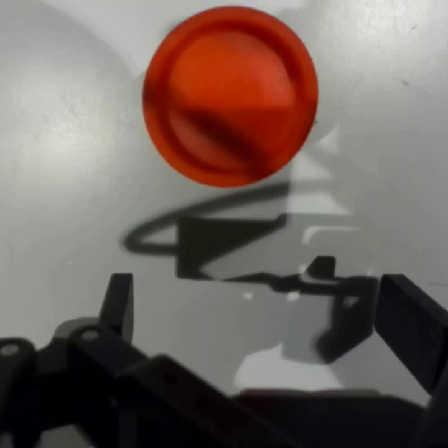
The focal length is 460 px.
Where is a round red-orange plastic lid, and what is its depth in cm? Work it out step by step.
Location: (231, 93)
Endpoints: (142, 97), (318, 97)
Size in pixels = 318 - 142 = 176 px
True size ≈ 5.1 cm
Distance from the camera = focal length × true size / size in pixels = 460 × 5.1 / 176 = 13.3 cm
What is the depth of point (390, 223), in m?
0.19
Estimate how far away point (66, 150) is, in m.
0.20
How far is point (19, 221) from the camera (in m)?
0.21
